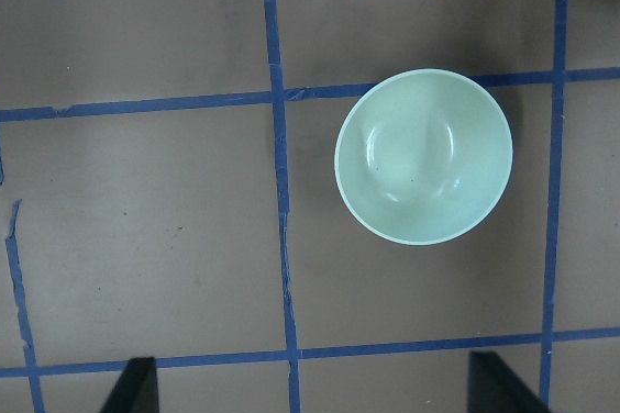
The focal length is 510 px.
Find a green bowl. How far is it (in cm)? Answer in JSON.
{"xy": [424, 153], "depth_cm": 44.3}
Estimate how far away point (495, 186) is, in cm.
40.0
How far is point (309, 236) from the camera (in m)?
0.46
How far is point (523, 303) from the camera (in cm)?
47.4
